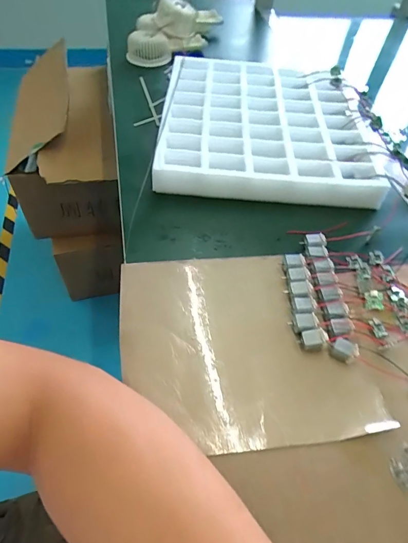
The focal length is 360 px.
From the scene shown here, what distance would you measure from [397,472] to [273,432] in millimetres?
102

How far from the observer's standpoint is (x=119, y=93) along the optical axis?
2.394ft

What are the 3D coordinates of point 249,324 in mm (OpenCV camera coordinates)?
(48, 55, 373)

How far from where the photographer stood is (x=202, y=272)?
0.407 metres

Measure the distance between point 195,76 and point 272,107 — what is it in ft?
0.476

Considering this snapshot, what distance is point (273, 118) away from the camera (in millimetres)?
547

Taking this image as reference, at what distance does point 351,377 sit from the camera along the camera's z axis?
343 mm

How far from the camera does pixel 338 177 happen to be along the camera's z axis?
46.6 centimetres

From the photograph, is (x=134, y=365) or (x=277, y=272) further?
(x=277, y=272)

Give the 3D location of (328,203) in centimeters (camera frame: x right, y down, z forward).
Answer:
(17.2, -9.4, 49.3)

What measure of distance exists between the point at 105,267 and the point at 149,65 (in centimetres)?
65.0

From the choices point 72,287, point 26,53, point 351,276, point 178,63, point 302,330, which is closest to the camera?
point 302,330

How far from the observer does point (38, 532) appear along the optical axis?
38.0 centimetres

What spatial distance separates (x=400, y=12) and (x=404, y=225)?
2.914 feet

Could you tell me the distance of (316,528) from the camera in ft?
0.886

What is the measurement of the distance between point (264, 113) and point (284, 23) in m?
0.596

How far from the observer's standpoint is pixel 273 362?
352mm

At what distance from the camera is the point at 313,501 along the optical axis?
0.911 ft

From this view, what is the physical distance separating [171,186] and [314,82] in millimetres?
350

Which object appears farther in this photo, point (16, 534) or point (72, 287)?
point (72, 287)

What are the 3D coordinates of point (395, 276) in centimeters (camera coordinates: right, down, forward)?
(22.2, 0.6, 41.5)

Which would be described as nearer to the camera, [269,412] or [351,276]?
[269,412]

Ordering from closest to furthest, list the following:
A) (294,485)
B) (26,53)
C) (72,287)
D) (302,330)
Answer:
(294,485)
(302,330)
(72,287)
(26,53)
